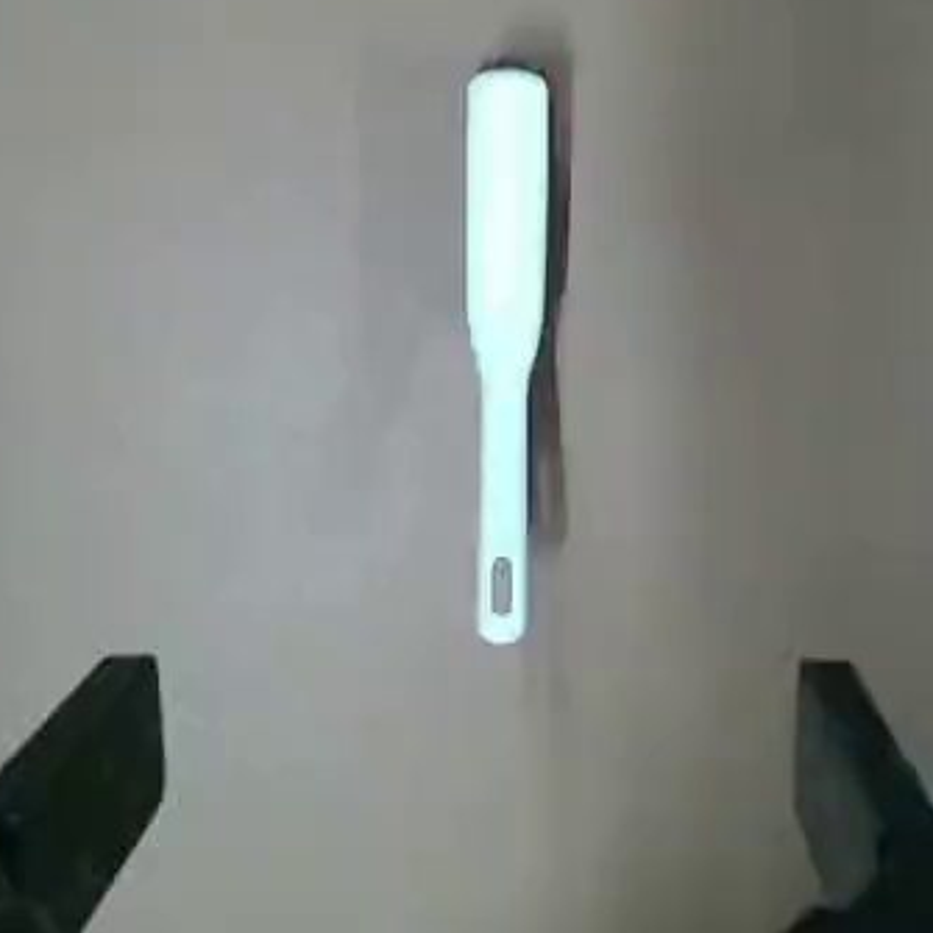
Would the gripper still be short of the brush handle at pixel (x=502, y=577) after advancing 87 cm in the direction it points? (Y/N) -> N.
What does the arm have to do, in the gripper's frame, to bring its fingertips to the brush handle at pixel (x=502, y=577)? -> Left: 1.7 cm, down: 11.9 cm, forward: 36.1 cm.
